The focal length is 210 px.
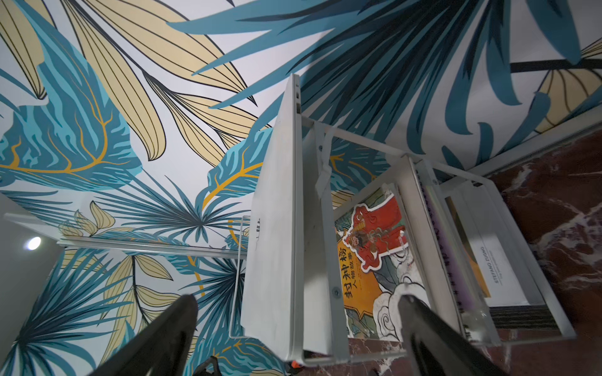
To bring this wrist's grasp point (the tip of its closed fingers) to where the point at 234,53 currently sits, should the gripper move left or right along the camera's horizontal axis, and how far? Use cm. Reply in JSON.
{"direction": "left", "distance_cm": 7.2}

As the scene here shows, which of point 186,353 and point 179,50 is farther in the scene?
point 179,50

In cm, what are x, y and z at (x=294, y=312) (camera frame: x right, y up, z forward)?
(-0.1, -6.5, 11.4)

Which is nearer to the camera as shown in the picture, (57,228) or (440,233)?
(440,233)

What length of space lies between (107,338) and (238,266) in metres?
0.499

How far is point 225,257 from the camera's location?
1016mm

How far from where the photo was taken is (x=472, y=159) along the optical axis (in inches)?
15.65

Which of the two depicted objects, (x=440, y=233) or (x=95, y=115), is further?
(x=95, y=115)

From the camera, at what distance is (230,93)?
0.961ft

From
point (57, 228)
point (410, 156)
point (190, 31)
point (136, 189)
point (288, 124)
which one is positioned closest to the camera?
point (288, 124)

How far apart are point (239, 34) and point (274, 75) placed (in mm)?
57

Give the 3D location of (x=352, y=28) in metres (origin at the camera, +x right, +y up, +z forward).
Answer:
(0.059, 0.152, 0.220)

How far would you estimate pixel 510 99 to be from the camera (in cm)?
28.7

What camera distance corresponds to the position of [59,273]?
775mm

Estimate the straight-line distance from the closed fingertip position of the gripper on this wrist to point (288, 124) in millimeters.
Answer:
134

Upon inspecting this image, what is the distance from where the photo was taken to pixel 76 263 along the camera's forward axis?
80.4 centimetres

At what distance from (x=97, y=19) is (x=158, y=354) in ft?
1.006

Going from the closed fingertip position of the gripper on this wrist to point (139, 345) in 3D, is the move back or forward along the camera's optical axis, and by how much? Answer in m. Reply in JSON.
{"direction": "back", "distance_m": 0.029}

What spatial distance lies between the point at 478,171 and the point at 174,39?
51.9cm

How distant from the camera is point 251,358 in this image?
2.937 feet

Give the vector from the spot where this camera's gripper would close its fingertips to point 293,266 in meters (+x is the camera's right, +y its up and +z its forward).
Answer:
(-0.002, 0.006, 0.031)

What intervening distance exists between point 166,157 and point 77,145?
154 millimetres

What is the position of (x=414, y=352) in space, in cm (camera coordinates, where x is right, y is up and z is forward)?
(4.8, -6.4, 8.6)

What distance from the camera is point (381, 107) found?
30.5 cm

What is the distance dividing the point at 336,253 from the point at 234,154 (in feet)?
0.984

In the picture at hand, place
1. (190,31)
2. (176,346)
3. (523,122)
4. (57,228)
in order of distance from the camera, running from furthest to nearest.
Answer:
(57,228), (523,122), (190,31), (176,346)

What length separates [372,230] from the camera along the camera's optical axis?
12.16 inches
